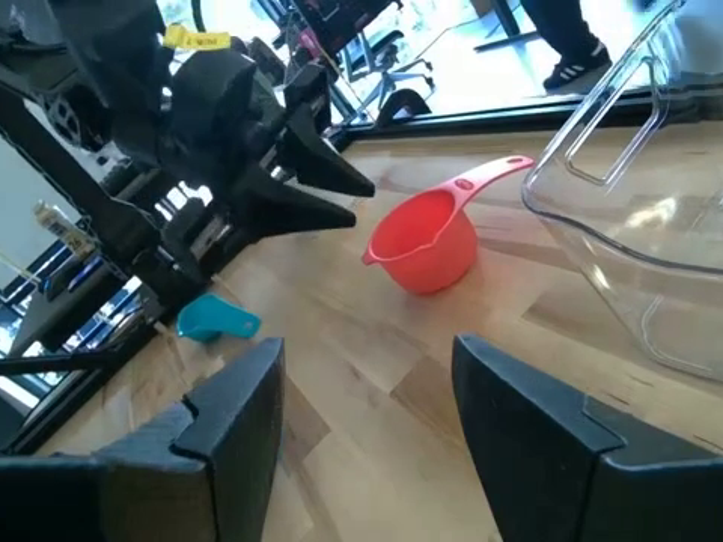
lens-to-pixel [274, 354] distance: 91 mm
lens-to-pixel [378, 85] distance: 3545 mm
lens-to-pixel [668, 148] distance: 345 mm
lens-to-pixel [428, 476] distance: 271 mm
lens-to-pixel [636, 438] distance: 65 mm
